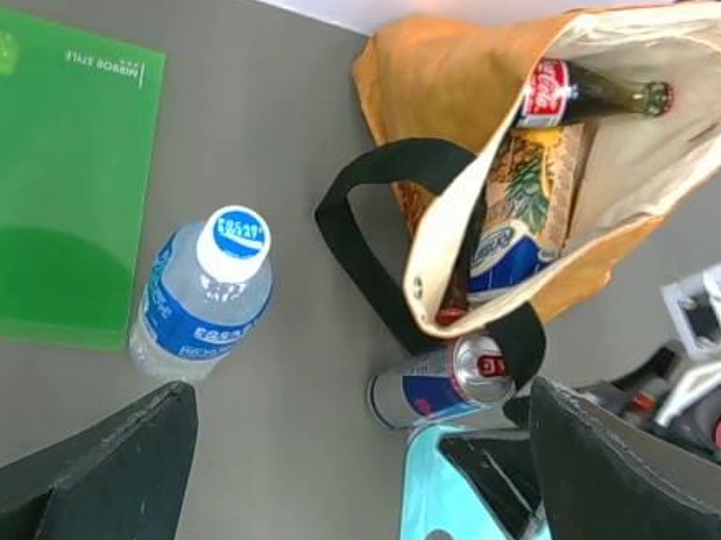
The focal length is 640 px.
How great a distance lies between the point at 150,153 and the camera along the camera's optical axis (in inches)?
19.99

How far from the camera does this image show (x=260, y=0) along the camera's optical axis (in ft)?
2.00

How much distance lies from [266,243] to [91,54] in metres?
0.32

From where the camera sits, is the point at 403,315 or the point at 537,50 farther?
the point at 403,315

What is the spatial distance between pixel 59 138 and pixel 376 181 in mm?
246

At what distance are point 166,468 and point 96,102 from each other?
446 millimetres

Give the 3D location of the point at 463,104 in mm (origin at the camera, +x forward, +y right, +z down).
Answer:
(430, 68, -109)

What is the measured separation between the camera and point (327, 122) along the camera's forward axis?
0.59 m

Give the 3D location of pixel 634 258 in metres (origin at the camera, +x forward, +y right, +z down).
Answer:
(0.703, 0.300, -0.012)

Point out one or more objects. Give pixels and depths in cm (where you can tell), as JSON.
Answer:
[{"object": "water bottle", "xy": [204, 291]}, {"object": "cola bottle", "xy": [595, 89], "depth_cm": 54.7}]

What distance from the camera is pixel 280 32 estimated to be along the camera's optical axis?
0.61 meters

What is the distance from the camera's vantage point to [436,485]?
1.684ft

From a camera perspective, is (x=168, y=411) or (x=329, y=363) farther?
(x=329, y=363)

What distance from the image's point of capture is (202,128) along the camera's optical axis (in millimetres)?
538

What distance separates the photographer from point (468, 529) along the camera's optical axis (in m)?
0.51

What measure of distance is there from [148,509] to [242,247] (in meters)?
0.18

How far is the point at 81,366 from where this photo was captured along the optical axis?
1.429ft
